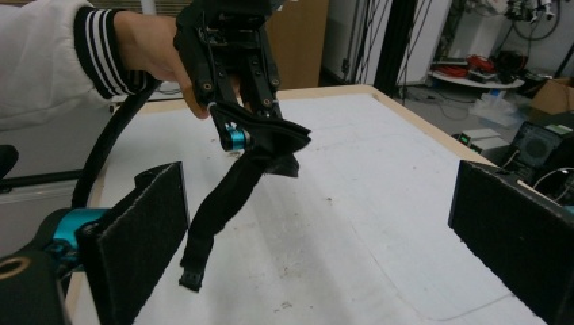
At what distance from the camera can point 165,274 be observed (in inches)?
10.44

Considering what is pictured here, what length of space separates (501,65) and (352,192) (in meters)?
3.056

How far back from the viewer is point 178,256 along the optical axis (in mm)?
280

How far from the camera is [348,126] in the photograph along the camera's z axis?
0.529 meters

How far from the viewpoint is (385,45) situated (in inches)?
52.99

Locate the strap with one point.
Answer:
(224, 203)

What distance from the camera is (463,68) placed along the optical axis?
8.386ft

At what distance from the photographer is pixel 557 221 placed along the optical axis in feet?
0.197

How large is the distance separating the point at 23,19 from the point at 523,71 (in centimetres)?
346.8

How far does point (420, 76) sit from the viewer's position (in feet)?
7.848

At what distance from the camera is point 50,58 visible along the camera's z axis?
268mm

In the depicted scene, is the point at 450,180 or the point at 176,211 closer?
the point at 176,211

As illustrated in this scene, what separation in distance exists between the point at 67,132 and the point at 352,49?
1.885 m

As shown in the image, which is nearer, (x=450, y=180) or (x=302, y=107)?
(x=450, y=180)

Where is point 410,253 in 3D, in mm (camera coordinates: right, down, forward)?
(127, 95, 301)

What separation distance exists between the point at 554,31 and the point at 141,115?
3.468m

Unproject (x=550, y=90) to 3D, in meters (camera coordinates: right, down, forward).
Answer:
(1.856, -0.507, 2.065)

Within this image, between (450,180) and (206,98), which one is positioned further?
(450,180)
